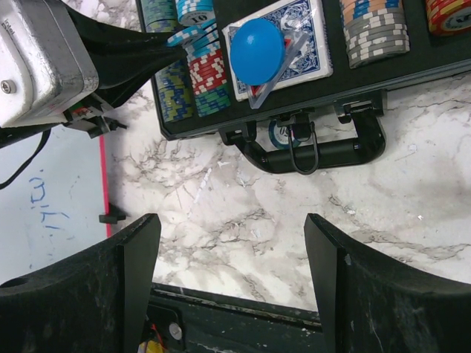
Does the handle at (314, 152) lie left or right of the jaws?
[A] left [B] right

B

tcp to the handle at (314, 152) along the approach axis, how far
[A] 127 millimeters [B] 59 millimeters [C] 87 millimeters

A

